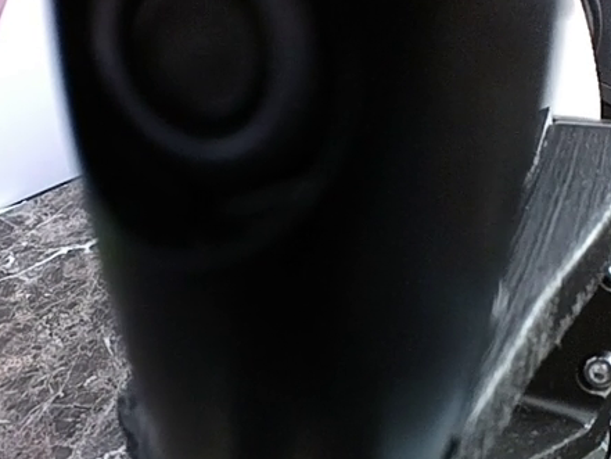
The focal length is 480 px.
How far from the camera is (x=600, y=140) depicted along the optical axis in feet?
0.216

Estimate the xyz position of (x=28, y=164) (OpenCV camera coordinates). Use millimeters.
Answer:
(-403, -103, 612)

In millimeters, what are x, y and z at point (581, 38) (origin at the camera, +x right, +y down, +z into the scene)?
(63, -45, 90)

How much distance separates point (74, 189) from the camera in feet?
2.143

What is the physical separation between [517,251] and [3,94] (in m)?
0.657

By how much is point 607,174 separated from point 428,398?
0.144ft

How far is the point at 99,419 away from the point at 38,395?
0.198ft

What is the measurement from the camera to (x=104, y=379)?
1.262 ft

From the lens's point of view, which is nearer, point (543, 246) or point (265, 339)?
point (265, 339)

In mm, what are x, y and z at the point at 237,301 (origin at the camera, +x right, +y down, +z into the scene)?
(-4, 5, 30)

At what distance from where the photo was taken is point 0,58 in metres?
0.496

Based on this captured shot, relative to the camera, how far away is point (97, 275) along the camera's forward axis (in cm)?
50.3

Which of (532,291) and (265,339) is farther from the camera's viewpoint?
(532,291)

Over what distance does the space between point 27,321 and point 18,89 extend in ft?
1.084

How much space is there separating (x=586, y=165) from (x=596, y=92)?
0.160ft

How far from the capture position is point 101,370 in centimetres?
39.3

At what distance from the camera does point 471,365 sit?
46 millimetres

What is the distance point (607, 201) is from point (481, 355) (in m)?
0.030

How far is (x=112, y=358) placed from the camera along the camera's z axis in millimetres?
410

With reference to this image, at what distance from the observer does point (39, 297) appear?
0.446 metres
